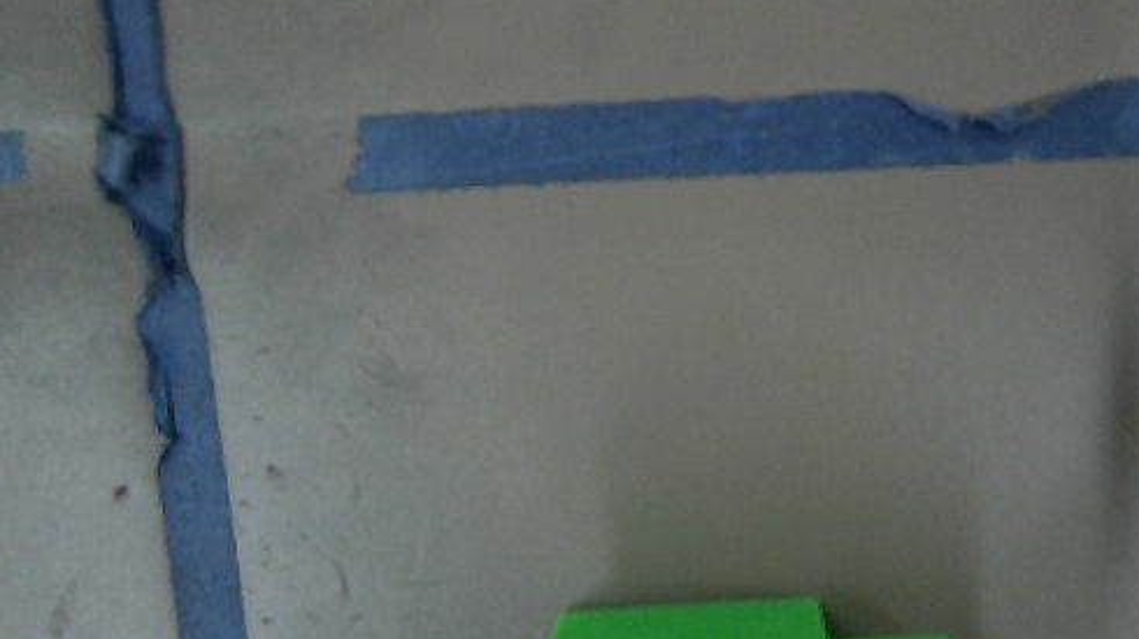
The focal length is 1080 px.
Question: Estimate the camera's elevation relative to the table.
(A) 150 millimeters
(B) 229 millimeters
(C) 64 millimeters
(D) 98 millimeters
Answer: A

